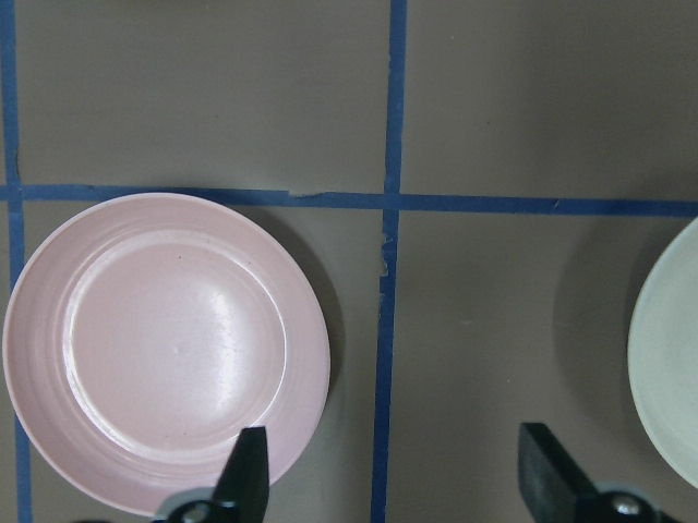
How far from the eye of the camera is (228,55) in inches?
12.23

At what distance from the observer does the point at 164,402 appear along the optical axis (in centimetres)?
33.4

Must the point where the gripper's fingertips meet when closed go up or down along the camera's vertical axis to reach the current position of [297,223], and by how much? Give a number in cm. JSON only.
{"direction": "up", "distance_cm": 8.3}

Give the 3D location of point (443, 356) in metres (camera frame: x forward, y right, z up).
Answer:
(0.326, 0.059, -0.060)

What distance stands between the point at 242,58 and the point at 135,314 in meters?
0.176

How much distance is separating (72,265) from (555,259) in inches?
11.92

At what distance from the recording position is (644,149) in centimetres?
30.6

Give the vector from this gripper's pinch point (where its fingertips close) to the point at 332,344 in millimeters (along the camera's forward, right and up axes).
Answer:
(168, -25, 5)

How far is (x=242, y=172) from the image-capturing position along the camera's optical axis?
1.045 ft

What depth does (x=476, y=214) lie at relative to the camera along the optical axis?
31.5 centimetres

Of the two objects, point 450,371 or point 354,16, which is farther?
point 450,371

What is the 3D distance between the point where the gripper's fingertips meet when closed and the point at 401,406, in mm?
176

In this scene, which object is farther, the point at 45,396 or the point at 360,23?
the point at 45,396

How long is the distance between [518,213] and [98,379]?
0.292m

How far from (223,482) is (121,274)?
24.1 cm

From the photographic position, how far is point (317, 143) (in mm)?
314

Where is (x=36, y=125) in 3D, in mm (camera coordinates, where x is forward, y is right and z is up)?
(321, -201, 88)

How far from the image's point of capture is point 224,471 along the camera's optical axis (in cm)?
12.5

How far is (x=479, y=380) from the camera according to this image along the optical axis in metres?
0.326

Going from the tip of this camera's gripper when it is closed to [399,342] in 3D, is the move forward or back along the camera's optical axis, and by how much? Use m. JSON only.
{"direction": "forward", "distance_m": 0.166}

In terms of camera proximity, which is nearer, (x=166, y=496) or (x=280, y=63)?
(x=280, y=63)

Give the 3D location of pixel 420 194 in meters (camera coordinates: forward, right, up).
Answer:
(0.315, 0.043, 0.043)

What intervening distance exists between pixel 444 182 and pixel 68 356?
0.268m

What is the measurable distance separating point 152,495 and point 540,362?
0.877ft

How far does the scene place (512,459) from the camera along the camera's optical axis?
0.331 meters
